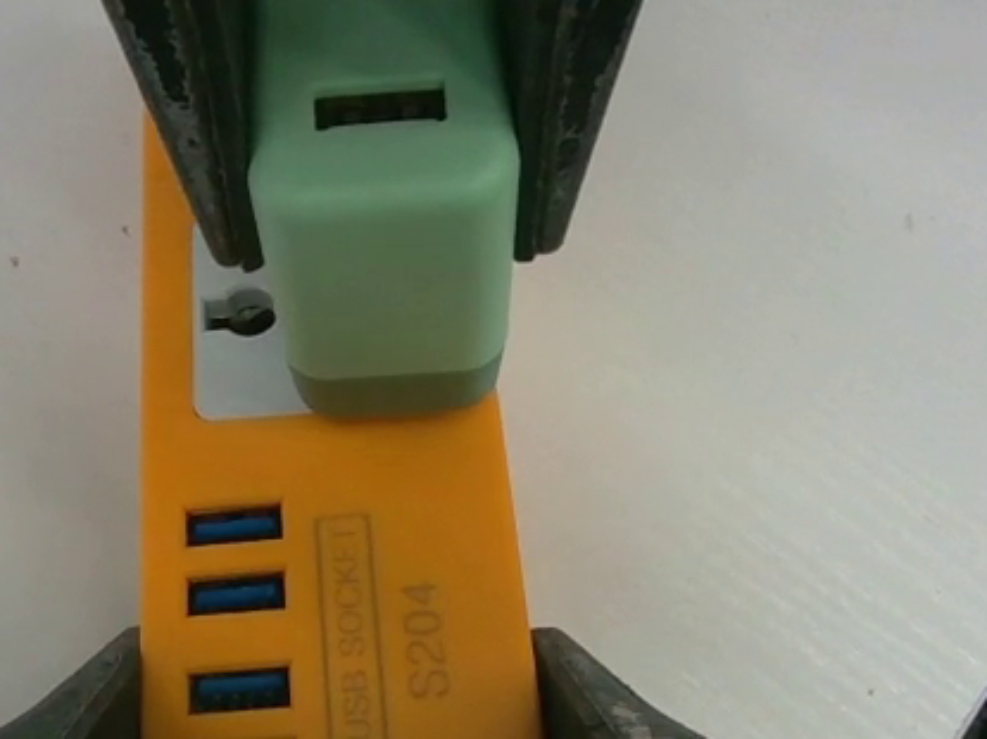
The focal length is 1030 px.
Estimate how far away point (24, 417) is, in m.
0.173
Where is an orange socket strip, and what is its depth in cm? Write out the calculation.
Position in the image: (343, 723)
Endpoints: (144, 518), (513, 513)
Size in the image = sqrt((513 - 144)^2 + (518 - 513)^2) = 369 px
True size ≈ 4.7 cm
Distance = focal length * true size / size in the image = 1030 * 4.7 / 369 = 13.1 cm
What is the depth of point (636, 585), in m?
0.161
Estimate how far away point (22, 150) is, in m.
0.193
